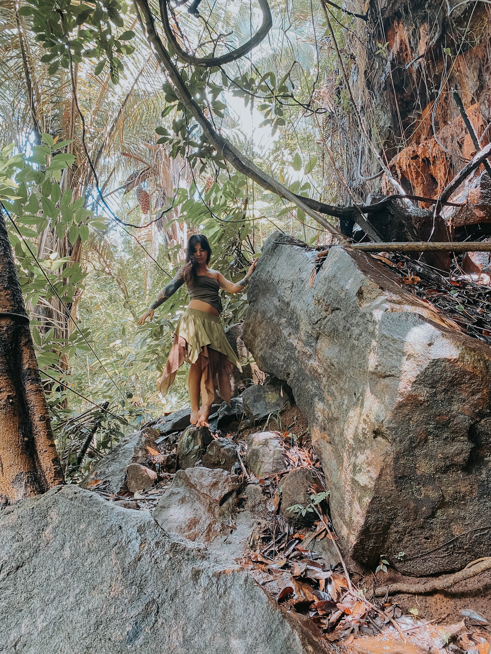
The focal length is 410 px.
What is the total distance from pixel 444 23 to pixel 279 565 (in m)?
4.82

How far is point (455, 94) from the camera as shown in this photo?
312 cm

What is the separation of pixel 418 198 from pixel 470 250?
2.63ft

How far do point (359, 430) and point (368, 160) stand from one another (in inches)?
132

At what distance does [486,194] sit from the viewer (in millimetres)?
3117

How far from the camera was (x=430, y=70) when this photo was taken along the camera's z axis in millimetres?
4125

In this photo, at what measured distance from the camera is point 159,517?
8.76 feet

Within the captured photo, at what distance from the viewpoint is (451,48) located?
3.94 m

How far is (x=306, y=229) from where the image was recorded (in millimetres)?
7703

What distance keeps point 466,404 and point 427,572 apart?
905 millimetres

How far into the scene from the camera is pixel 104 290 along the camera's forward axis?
10.0 metres

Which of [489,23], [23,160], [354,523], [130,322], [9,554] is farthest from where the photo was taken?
[130,322]

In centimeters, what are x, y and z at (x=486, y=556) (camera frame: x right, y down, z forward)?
(115, 110, 197)

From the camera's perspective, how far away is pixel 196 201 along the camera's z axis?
4.30 m

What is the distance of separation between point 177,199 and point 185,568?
3.52 meters

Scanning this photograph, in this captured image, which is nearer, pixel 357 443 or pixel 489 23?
pixel 357 443

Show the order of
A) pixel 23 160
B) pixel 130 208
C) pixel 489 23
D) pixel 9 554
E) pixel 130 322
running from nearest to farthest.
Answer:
pixel 9 554 < pixel 23 160 < pixel 489 23 < pixel 130 322 < pixel 130 208

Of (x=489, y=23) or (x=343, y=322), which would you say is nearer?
(x=343, y=322)

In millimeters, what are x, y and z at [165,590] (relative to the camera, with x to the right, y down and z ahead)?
(-281, 926, 1439)

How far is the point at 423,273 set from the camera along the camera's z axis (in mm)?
2979

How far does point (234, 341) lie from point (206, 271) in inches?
43.7

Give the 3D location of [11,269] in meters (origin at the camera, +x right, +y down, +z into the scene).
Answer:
(-0.95, -0.23, 1.67)

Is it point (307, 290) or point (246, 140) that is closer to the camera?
point (307, 290)
